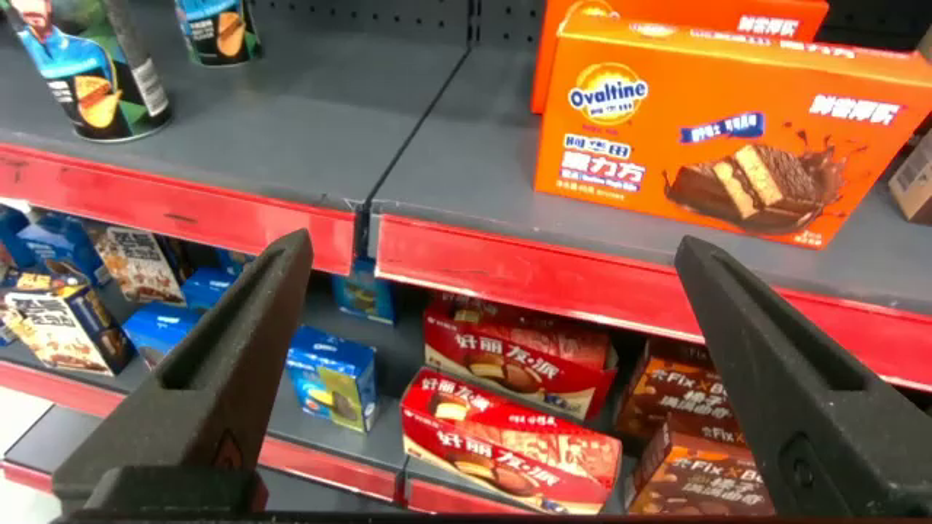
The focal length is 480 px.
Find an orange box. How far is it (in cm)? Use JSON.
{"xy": [733, 131], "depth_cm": 25.5}
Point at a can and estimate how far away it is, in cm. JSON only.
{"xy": [76, 34], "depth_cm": 30.9}
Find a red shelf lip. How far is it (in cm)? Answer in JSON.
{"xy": [169, 205], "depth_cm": 33.4}
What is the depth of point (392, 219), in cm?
30.3
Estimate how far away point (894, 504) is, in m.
0.061
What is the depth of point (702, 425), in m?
0.474
